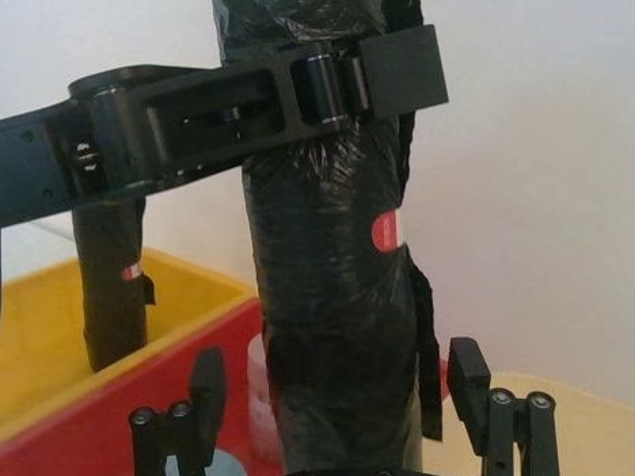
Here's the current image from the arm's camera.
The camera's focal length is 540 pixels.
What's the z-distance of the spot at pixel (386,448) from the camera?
15.5cm
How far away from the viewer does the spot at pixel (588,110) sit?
31.9cm
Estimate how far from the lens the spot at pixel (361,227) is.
13.7cm
